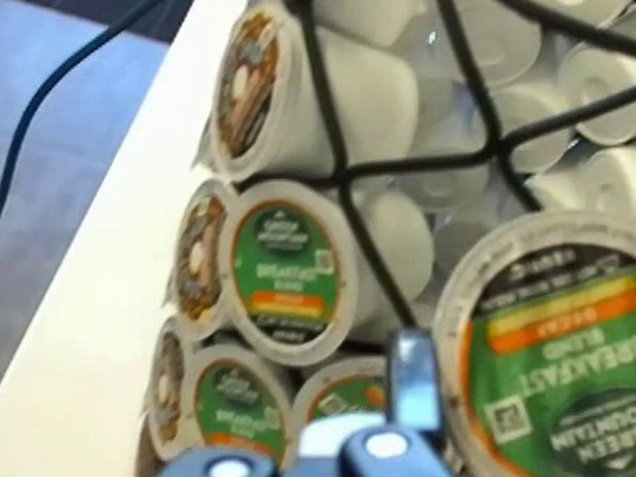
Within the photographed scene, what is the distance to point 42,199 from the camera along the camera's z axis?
1.840m

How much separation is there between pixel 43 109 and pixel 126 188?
1541 millimetres

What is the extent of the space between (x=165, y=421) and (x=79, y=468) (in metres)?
0.092

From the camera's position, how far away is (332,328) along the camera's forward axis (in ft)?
0.878

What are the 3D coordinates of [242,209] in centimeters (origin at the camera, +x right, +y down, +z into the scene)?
(-2.0, -0.8, 28.1)

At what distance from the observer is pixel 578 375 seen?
0.156 meters

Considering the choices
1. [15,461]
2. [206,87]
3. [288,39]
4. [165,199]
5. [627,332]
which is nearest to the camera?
[627,332]

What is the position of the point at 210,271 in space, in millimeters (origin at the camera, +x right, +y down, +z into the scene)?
(-32, 10, 308)

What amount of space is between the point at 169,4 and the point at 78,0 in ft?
0.703

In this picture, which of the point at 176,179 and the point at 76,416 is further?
the point at 176,179

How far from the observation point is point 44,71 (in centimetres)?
214.8

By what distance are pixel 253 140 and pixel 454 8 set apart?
0.204 ft

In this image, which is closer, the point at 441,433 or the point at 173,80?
the point at 441,433

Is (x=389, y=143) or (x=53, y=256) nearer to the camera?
(x=389, y=143)

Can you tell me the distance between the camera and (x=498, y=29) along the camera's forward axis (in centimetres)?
26.4

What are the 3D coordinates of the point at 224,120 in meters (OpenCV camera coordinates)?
(-0.026, -0.033, 0.291)

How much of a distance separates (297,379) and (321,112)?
0.080 meters

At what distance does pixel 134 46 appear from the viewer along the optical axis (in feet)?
7.532

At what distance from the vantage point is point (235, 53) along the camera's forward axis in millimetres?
288

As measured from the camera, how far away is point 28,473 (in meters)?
0.418

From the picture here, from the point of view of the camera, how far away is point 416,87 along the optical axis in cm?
27.3

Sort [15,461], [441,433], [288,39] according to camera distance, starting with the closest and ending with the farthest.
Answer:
[441,433]
[288,39]
[15,461]

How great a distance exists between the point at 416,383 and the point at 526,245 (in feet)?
0.110
